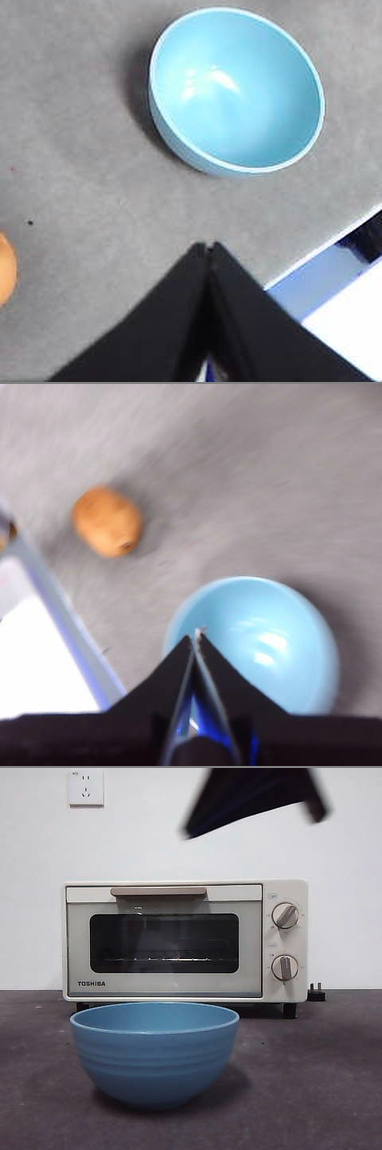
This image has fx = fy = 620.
Input: How far off is the empty blue bowl located at (x=236, y=90) from whoever took this picture?
Output: 0.453 meters
Input: If I drew a straight line from the empty blue bowl located at (x=236, y=90) to the spot at (x=29, y=154), how long would it be?
Output: 0.156 meters
Input: From this vantage point, how far off is the spot at (x=345, y=74)?
Output: 0.499 meters
Input: the spot at (x=110, y=174) further than 0.5 meters from cam
Yes or no?
Output: No
Input: Say which is nearer to the lens: the spot at (x=329, y=360) or the spot at (x=81, y=205).
Output: The spot at (x=329, y=360)
Input: Say the depth of the spot at (x=287, y=59).
Output: 0.431 meters
Input: the depth at the spot at (x=29, y=154)?
Output: 0.395 meters
Input: how far between the spot at (x=345, y=74) and the spot at (x=251, y=122)
Output: 0.108 meters
